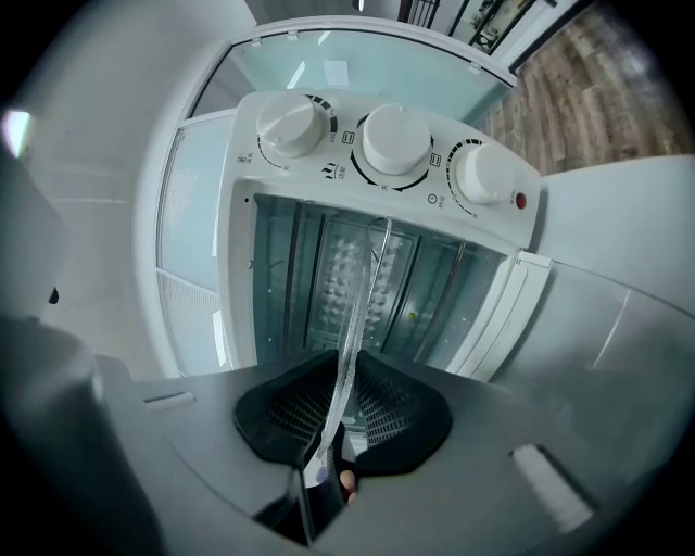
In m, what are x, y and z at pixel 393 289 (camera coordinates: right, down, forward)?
(0.098, 0.039, 0.349)

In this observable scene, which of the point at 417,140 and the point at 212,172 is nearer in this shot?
the point at 417,140

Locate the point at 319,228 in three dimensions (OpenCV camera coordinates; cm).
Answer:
(-5.3, -8.1, 29.8)

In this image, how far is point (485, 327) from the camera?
116 millimetres

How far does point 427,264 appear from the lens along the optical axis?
0.953ft

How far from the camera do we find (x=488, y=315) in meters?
0.12

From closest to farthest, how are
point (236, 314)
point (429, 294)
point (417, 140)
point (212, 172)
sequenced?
point (417, 140) < point (236, 314) < point (429, 294) < point (212, 172)

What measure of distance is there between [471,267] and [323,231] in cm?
25.2

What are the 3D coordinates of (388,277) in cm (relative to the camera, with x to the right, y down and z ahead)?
(8.7, 1.3, 35.4)

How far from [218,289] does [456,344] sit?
242 millimetres

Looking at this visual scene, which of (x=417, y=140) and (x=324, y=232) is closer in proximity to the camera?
(x=417, y=140)

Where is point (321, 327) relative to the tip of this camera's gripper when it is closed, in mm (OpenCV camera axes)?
(-61, 91, 301)

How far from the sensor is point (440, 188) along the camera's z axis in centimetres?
8.5

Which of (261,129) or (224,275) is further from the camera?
(224,275)

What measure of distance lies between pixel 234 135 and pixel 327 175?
0.257ft

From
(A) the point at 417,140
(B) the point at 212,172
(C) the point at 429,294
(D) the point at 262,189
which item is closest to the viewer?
(A) the point at 417,140

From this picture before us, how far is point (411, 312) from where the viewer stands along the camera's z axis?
0.32m

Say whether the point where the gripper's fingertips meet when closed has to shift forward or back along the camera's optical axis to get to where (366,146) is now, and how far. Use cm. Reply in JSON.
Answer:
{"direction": "back", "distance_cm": 3.3}

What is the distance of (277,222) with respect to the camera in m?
0.15

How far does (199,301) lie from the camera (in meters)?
0.85

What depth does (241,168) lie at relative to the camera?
8.9 centimetres

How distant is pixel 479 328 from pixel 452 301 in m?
0.06

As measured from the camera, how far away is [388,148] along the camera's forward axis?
0.229 feet

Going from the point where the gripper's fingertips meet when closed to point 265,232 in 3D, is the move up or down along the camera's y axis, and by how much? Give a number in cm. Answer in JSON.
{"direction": "up", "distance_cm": 8.7}

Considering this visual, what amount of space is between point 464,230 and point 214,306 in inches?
47.63

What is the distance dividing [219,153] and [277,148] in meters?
1.07

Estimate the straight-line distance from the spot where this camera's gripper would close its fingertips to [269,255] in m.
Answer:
0.11
